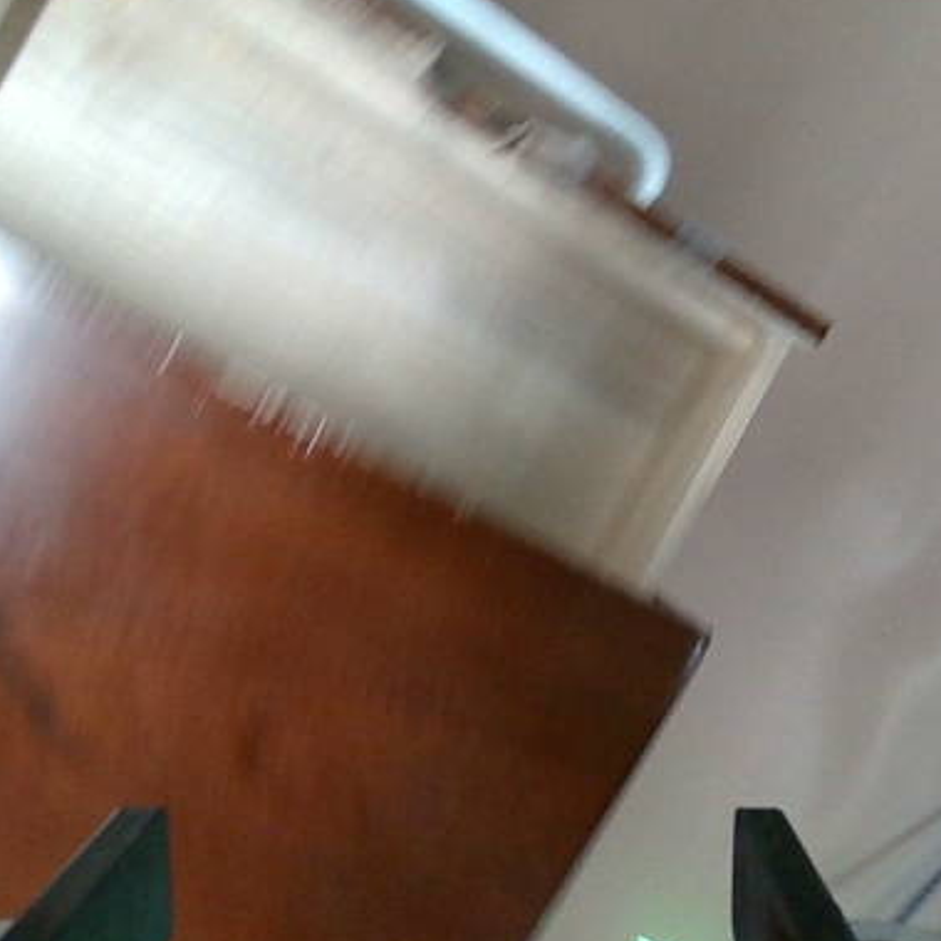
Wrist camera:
Query: Must the jaws be moved left so they line up with the box at pixel (159, 682)? Answer yes or no.
Result: yes
Query: Give the along-axis distance from the fingertip plane to the drawer at pixel (357, 283). Use a full sentence.
Result: Only counting the approach direction, the drawer at pixel (357, 283) is forward of the fingertip plane by 22.6 cm.
Query: Lateral offset, tool tip to the drawer at pixel (357, 283)? Use a full sentence.
Result: The left/right displacement of the drawer at pixel (357, 283) relative to the tool tip is 5.1 cm left.
Query: wrist camera: gripper needs up or down to point at the drawer at pixel (357, 283)? Use a full sentence.
Result: Per the wrist feed, pointing the jaws at the drawer at pixel (357, 283) needs a move up.
